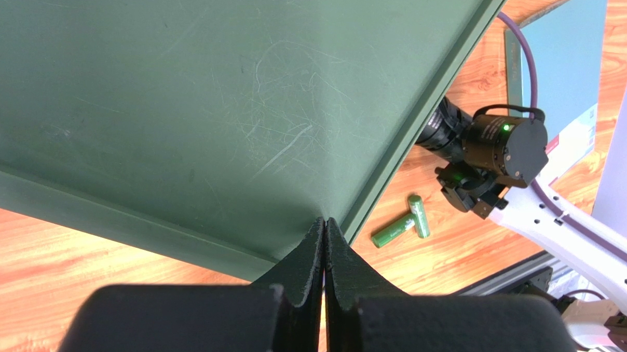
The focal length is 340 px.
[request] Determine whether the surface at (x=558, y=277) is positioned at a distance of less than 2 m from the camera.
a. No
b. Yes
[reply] b. Yes
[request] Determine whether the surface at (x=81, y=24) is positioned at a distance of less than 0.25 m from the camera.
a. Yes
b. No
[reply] a. Yes
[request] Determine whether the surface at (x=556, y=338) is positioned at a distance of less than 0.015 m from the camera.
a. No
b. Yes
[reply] a. No
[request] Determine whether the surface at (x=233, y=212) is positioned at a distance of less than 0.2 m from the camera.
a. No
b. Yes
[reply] b. Yes
